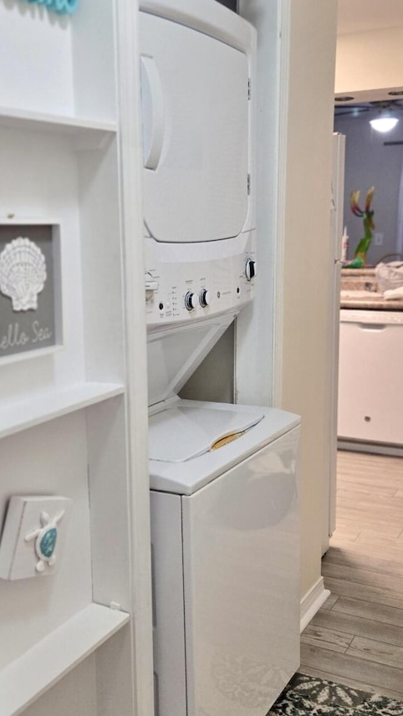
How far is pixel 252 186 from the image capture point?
2.13 m

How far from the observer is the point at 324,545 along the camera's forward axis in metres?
3.19

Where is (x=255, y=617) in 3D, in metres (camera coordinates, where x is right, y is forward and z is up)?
(0.14, 1.95, -0.65)

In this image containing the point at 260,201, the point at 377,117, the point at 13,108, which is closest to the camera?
the point at 13,108

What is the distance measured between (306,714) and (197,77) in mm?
1667

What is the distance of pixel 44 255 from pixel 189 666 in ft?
3.05

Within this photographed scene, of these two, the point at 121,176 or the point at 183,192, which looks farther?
the point at 183,192

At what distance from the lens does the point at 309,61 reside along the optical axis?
2.41 m

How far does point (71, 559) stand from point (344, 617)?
1.43 m

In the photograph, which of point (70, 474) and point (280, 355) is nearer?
point (70, 474)

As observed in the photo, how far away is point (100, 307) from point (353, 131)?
6.10 meters

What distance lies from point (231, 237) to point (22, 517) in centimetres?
97

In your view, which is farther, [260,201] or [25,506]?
[260,201]

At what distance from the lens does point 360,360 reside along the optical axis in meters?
4.58

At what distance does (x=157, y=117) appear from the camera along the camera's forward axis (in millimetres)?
1637

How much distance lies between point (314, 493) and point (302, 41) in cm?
145

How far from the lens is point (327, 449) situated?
3.09 metres

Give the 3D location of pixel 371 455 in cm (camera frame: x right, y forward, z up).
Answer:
(100, 462, -57)

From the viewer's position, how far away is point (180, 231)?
5.78ft

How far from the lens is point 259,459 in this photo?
6.30 feet

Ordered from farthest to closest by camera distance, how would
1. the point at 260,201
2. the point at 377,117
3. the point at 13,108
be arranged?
1. the point at 377,117
2. the point at 260,201
3. the point at 13,108

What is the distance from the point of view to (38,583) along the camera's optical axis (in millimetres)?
1438

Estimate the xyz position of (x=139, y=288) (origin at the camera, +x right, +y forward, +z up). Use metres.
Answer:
(-0.12, 1.51, 0.13)
